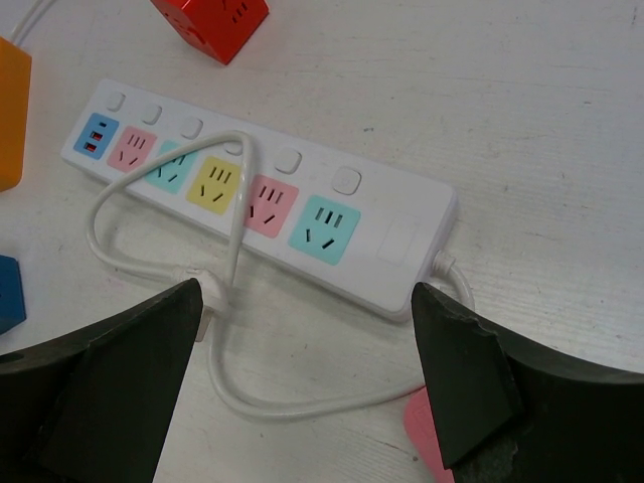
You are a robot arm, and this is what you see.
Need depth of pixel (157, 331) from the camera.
about 11.3 cm

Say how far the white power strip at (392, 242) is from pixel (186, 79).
about 24.1 cm

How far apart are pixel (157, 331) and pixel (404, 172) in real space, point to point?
about 15.6 cm

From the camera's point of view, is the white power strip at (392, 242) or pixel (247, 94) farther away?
pixel (247, 94)

